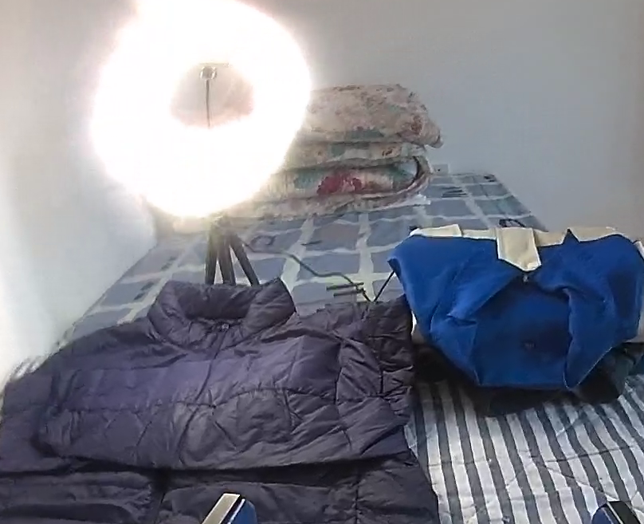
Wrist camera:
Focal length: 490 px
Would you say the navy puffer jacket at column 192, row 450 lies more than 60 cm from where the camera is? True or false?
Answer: False.
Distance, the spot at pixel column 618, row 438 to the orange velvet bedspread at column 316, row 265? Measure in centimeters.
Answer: I'd need a view that shows the orange velvet bedspread, and this one doesn't.
